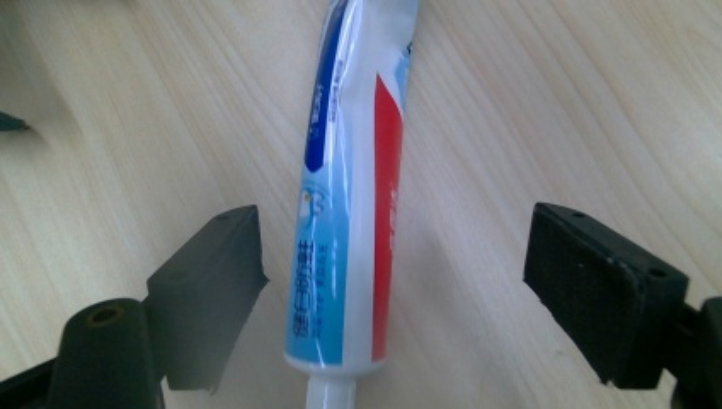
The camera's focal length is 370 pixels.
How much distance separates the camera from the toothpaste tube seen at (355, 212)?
That's 0.128 m.
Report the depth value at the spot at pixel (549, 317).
Somewhere near 0.159 m.
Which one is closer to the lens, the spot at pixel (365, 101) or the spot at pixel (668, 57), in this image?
Pretty sure it's the spot at pixel (365, 101).
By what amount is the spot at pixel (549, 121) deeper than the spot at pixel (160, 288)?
Something like 0.108 m.
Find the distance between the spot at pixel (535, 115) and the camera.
Somewhere near 0.172 m.
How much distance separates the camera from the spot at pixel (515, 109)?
It's 0.172 m away.
